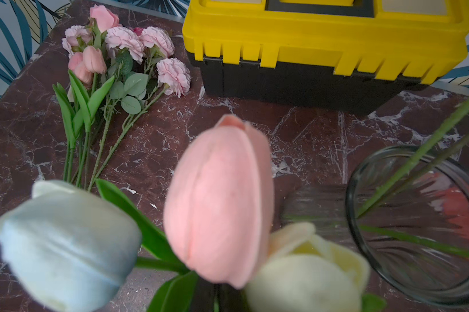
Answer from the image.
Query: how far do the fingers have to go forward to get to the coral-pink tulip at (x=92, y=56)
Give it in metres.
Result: Still 0.325 metres.
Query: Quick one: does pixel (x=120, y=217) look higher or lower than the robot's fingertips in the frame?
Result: In the frame, pixel (x=120, y=217) appears higher than the robot's fingertips.
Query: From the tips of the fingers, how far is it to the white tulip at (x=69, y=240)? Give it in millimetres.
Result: The fingertips are 64 millimetres from the white tulip at (x=69, y=240).
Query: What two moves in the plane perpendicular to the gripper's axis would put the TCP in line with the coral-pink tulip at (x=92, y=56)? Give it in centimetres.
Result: In the tool frame, pointing the fingers straight at the coral-pink tulip at (x=92, y=56) calls for a shift of 22.6 centimetres left and 8.4 centimetres up.
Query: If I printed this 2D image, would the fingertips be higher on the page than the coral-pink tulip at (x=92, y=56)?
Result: No.
